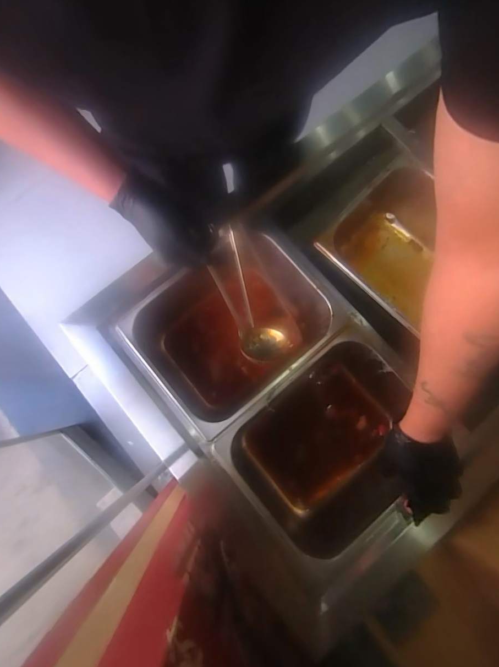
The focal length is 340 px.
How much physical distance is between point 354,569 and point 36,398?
147.6 cm

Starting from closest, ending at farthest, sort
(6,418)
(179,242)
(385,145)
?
(179,242), (385,145), (6,418)

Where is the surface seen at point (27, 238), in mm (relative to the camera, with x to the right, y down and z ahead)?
(-1129, -483, 1678)

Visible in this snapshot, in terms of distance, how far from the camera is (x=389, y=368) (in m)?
0.565

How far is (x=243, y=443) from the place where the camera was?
65.8 centimetres

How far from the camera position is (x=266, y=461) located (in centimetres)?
64.5

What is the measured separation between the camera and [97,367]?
54.2 centimetres

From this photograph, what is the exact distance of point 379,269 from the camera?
760mm

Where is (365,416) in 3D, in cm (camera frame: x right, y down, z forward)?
(23.3, 16.7, 68.8)

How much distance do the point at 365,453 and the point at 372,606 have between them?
0.774ft

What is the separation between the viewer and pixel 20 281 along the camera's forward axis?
5.091ft

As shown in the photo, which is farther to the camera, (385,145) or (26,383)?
(26,383)

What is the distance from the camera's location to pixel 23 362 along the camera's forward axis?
1528 mm

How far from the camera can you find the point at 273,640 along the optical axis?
561mm

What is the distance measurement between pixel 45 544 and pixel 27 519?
0.390 ft

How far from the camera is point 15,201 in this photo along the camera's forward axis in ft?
5.621

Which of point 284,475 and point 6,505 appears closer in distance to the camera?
point 284,475

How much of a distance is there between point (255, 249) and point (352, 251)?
0.274 metres

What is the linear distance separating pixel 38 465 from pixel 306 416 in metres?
1.089

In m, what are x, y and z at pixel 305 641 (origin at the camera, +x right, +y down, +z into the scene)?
(0.078, 0.430, 0.479)

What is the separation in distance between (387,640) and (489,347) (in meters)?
0.479

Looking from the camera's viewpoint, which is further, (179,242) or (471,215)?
(179,242)

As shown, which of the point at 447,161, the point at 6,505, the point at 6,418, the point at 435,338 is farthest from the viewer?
the point at 6,418
